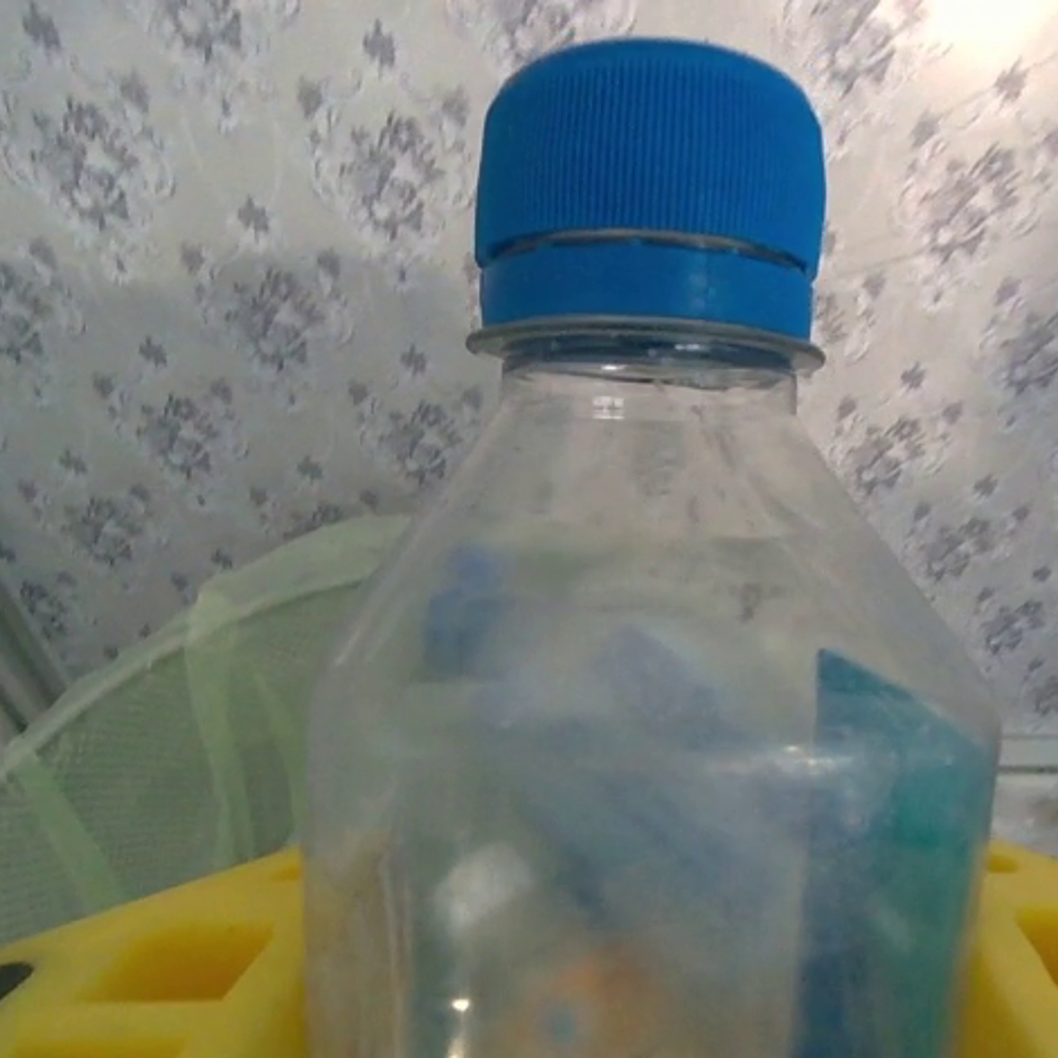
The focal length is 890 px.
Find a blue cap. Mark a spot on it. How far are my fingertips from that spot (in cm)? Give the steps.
Where the fingertips would meet: at (633, 873), depth ≈ 9.3 cm
Blue cap: at (667, 147), depth ≈ 6.7 cm
Ahead = object depth − fingertip depth = 6.7 − 9.3 = -2.6 cm
Right of the fingertips ≈ 0.2 cm
Down from the fingertips ≈ -6.5 cm
Distance = √(ahead² + right² + down²) = √((-2.6)² + 0.2² + (-6.5)²) = 7.0 cm
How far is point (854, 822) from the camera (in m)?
0.054
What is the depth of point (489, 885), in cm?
5.5
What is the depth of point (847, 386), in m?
0.417
